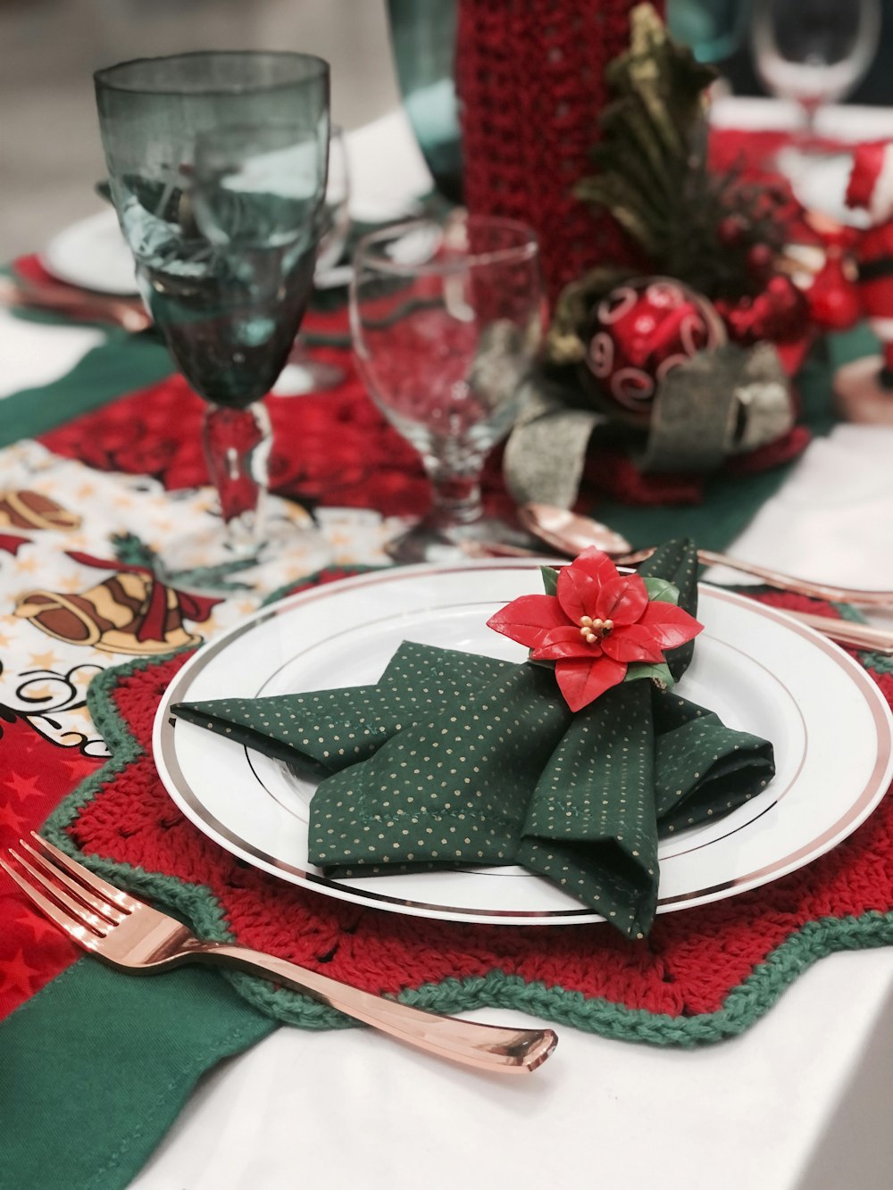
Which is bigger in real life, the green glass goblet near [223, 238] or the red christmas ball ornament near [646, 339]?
the green glass goblet
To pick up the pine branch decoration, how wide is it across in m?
0.078 m
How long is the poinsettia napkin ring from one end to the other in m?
0.078 m
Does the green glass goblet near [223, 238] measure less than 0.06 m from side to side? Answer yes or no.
no
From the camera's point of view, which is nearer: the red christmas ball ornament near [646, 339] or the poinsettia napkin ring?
the poinsettia napkin ring
